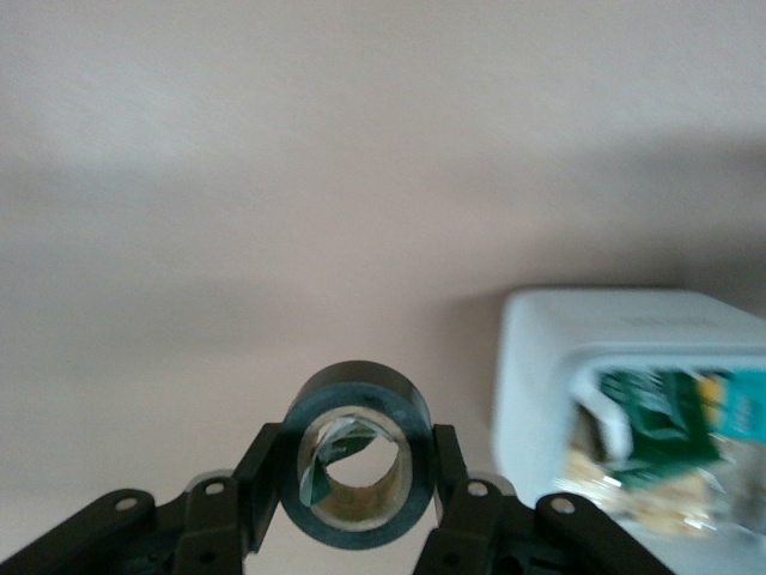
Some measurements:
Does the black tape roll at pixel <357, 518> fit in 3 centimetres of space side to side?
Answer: no
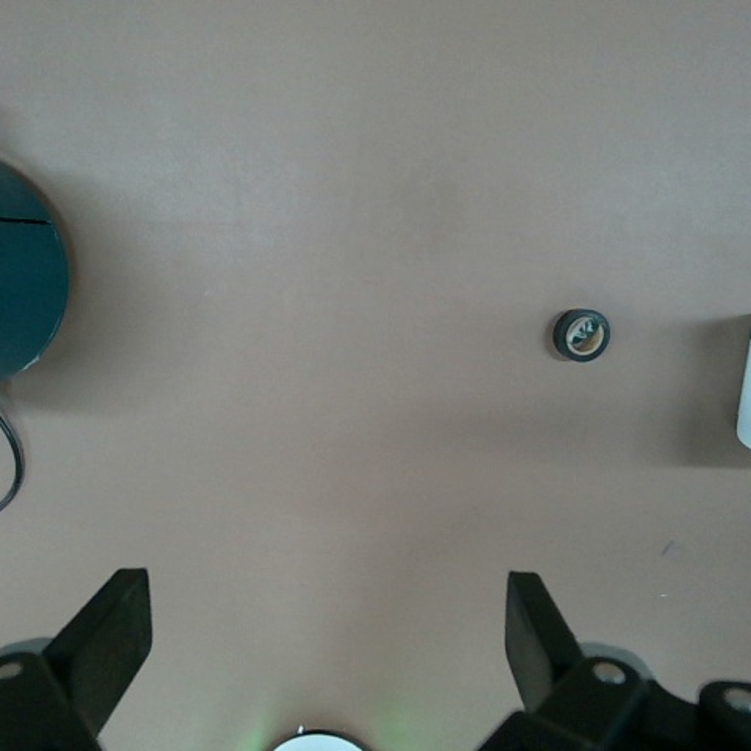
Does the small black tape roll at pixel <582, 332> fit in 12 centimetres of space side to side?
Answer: yes
